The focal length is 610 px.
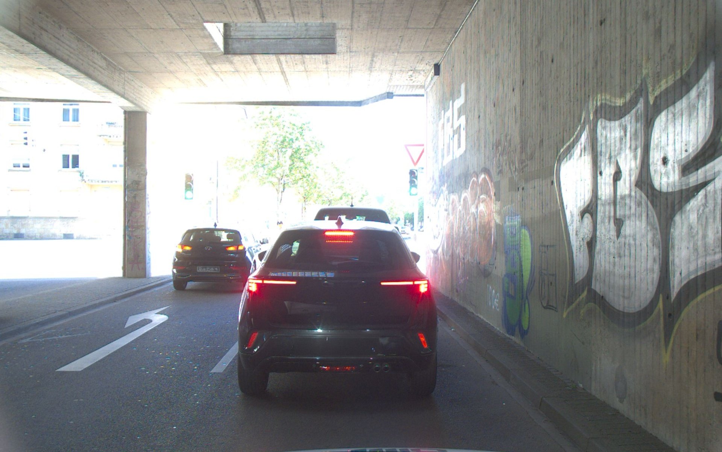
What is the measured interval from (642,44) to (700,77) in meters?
0.83

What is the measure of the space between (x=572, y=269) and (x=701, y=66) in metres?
2.50

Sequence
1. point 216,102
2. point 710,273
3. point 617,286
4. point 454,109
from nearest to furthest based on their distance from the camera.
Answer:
point 710,273, point 617,286, point 454,109, point 216,102

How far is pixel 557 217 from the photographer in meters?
6.27

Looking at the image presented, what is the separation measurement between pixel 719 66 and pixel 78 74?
36.2 ft

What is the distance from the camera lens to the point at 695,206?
3796mm

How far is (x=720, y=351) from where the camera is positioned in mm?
3589

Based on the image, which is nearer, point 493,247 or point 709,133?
point 709,133

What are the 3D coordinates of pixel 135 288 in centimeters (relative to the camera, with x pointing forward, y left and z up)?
(1318, 503, -136)

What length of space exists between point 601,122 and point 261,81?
11.0 m

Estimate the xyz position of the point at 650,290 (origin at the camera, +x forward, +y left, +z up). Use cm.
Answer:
(439, -205, -47)

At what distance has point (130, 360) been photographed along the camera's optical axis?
266 inches

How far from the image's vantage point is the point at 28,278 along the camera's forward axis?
657 inches

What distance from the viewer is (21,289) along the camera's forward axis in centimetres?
1376

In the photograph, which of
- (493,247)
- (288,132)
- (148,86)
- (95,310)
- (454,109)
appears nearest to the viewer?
(493,247)

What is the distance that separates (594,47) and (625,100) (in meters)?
0.81

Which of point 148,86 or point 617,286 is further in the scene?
point 148,86

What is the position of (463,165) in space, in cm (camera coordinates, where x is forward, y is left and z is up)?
(1105, -175, 99)

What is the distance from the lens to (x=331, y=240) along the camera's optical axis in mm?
5109

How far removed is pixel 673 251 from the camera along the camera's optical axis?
4.10 metres

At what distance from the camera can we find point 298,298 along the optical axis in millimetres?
4901

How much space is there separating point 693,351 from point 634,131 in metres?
1.64

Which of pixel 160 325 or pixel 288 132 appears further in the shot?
pixel 288 132
